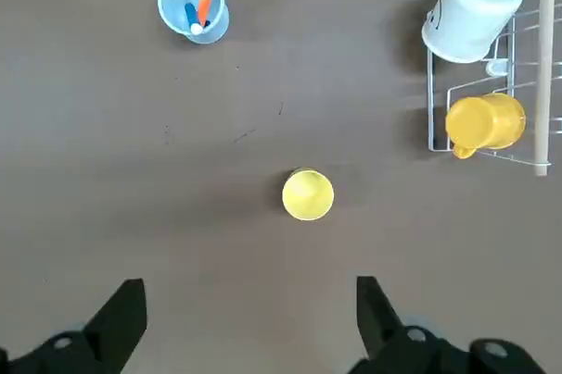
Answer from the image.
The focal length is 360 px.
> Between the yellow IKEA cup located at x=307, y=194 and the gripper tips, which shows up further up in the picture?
the yellow IKEA cup located at x=307, y=194
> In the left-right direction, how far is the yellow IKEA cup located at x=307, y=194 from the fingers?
0.058 meters to the right
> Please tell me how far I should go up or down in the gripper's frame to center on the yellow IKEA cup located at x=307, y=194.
0.053 meters down
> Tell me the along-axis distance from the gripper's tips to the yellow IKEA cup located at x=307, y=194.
roughly 0.384 meters
